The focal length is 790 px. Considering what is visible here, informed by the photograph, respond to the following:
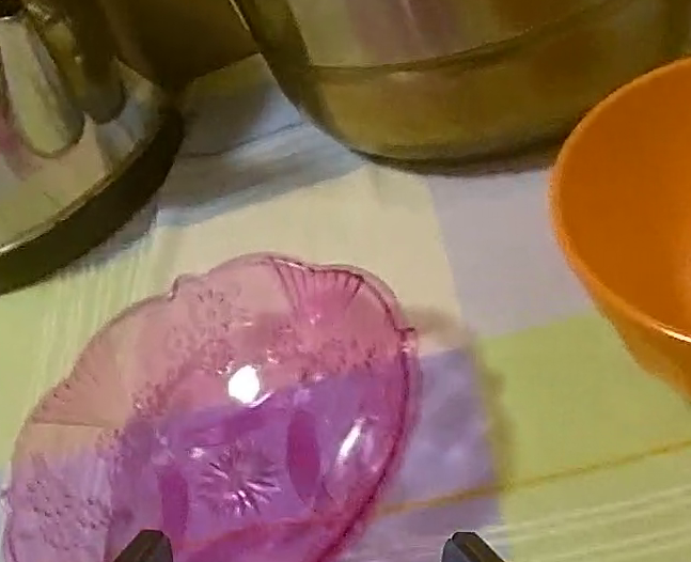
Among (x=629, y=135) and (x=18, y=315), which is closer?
(x=629, y=135)

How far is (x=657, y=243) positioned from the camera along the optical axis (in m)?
0.28

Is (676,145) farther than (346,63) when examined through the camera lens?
No

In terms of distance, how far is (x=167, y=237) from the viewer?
0.47 meters

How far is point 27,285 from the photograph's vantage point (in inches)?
19.36

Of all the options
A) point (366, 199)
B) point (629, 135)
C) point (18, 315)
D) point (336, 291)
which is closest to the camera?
point (629, 135)

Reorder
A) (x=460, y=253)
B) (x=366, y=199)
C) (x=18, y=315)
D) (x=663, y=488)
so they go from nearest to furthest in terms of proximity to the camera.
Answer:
(x=663, y=488) → (x=460, y=253) → (x=366, y=199) → (x=18, y=315)

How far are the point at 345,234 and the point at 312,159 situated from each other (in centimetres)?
8.1

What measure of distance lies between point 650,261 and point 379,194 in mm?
172

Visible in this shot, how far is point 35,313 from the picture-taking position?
0.47 meters

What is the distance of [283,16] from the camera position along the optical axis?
1.222 ft

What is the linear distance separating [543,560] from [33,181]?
1.200 feet

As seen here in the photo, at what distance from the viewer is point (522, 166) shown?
393 mm

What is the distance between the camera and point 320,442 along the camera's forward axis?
0.31m

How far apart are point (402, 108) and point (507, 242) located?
8.2 cm

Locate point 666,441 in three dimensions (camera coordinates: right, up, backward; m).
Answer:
(0.112, -0.054, -0.256)

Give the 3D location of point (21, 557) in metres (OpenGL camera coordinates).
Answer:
(-0.123, -0.105, -0.273)

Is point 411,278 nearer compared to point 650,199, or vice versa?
point 650,199

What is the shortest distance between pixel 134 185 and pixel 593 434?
336 millimetres

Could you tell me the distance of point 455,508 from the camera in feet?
0.89

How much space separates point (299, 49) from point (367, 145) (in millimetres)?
63

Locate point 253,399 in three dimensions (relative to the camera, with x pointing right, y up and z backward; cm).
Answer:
(-4.0, -5.1, -34.1)

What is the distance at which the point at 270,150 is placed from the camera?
494mm
